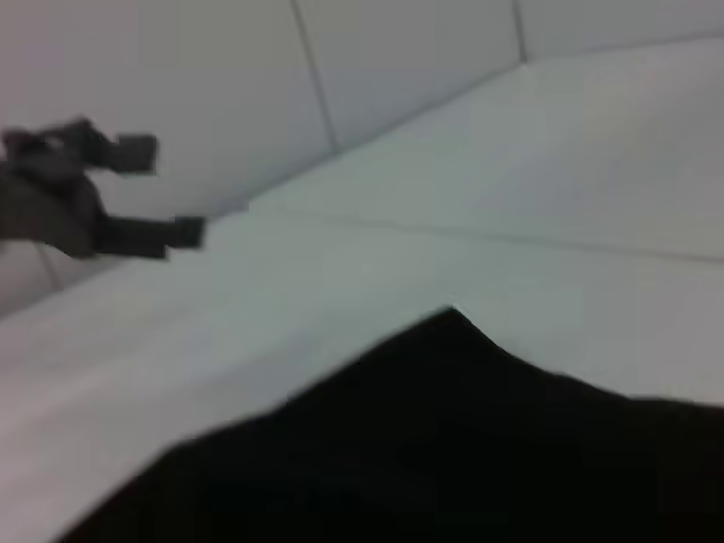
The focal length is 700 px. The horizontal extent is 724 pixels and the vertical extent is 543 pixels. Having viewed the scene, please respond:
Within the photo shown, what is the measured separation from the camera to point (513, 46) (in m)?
1.145

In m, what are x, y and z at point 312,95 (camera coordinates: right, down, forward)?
(-0.067, -0.237, 0.947)

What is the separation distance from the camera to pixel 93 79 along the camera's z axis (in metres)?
0.787

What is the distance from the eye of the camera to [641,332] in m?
0.373

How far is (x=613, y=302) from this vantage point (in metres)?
0.408

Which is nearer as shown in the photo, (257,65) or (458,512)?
(458,512)

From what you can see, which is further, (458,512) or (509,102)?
(509,102)

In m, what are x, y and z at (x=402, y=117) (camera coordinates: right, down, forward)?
(0.060, -0.229, 1.042)

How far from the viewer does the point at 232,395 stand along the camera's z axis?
0.438 m

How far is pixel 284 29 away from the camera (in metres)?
0.907

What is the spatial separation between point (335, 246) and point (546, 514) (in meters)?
0.394

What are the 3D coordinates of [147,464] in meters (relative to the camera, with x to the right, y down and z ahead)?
(-0.116, 0.105, 0.383)

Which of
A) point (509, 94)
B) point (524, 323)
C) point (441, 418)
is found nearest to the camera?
point (441, 418)

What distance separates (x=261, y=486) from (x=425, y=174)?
19.33 inches

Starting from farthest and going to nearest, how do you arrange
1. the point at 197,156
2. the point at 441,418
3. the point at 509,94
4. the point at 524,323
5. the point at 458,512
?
the point at 509,94, the point at 197,156, the point at 524,323, the point at 441,418, the point at 458,512

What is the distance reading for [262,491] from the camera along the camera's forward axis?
334mm

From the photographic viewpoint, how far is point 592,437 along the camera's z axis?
0.304m

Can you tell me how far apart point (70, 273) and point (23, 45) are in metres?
0.248

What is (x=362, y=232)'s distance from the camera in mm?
652

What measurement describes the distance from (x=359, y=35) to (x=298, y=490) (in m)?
0.774

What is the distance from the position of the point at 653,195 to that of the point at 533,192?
0.108 m

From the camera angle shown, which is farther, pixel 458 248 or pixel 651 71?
pixel 651 71

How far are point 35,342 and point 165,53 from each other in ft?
1.228
